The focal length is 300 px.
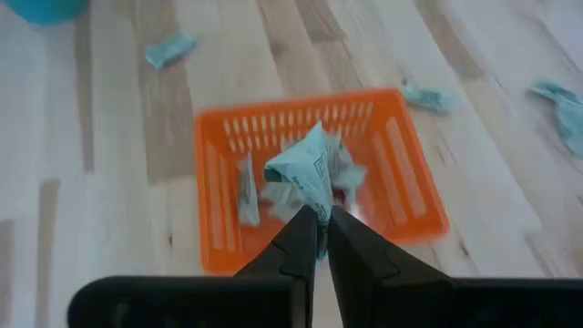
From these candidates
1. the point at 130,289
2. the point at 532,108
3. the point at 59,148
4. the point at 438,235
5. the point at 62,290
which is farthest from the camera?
the point at 532,108

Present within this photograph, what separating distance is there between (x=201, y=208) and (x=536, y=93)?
13.13 inches

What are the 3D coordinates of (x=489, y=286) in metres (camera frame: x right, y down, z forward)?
(0.024, 0.014, 0.035)

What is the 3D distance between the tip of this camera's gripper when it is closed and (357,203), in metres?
0.14

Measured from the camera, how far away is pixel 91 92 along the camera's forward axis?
28.2 cm

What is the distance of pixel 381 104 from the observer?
0.23m

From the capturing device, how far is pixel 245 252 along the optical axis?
227 millimetres

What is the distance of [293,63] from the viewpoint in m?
0.30

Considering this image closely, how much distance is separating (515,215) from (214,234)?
24.4 centimetres

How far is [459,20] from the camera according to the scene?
328 millimetres

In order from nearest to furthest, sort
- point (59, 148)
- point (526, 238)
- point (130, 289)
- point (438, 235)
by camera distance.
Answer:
point (130, 289) → point (438, 235) → point (526, 238) → point (59, 148)

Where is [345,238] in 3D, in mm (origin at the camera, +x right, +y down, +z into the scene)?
(14, 19, 79)

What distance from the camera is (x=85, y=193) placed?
0.24 metres

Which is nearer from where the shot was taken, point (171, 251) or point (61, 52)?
point (171, 251)

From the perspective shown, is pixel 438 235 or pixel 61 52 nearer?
pixel 438 235

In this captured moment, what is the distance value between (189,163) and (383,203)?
0.554 feet

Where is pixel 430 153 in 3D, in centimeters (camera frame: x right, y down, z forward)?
(12.5, -1.1, 26.6)

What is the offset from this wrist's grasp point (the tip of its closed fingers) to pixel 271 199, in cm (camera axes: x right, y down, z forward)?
(-2.6, 0.7, 12.3)

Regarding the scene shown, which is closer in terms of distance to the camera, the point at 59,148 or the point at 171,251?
the point at 171,251

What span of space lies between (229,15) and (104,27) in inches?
5.25

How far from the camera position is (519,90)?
0.962ft

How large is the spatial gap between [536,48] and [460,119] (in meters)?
0.14

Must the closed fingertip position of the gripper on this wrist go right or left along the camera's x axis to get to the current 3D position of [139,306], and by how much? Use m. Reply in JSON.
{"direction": "left", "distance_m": 0.029}

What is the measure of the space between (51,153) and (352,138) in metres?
0.27

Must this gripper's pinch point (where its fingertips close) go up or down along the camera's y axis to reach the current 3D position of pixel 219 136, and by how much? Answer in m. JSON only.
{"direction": "up", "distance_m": 0.041}

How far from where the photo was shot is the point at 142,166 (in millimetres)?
255

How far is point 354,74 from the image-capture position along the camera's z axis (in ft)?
0.97
